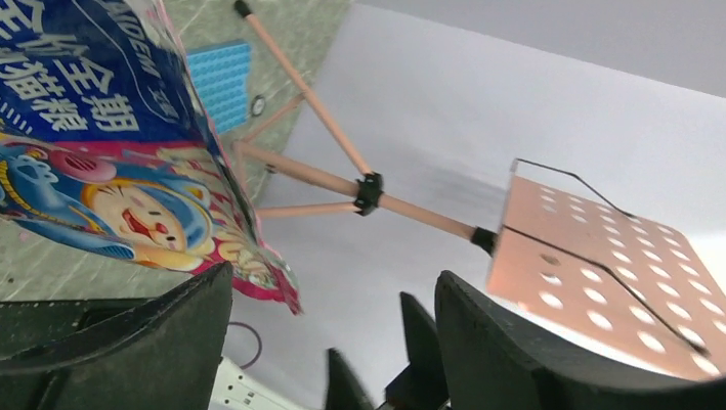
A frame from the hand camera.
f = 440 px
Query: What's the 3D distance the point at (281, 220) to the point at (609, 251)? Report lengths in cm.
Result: about 62 cm
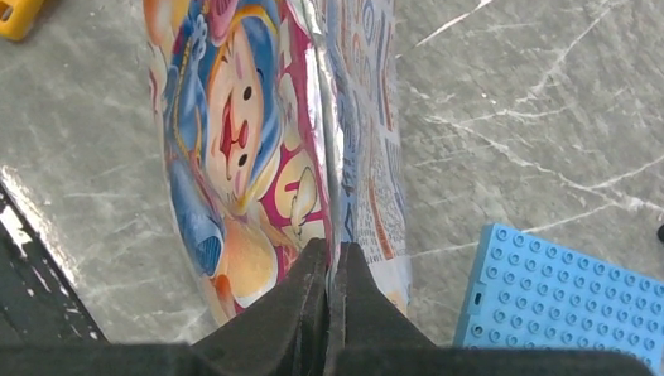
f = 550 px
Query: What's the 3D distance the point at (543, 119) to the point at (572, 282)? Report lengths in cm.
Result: about 15 cm
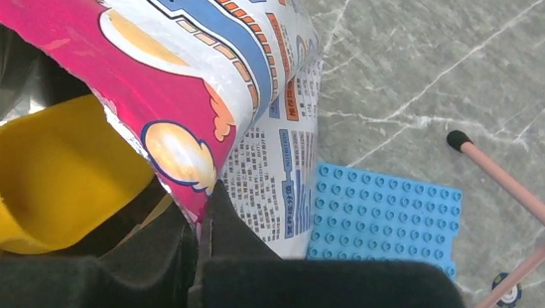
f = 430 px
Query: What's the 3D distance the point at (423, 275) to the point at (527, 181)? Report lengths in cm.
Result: about 60 cm
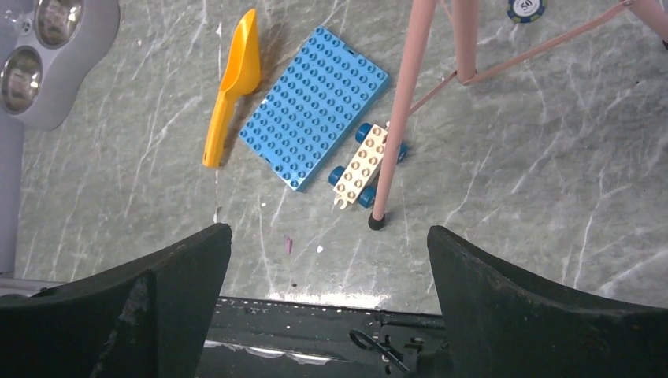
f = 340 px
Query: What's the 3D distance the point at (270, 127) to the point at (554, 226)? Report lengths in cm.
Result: about 37 cm
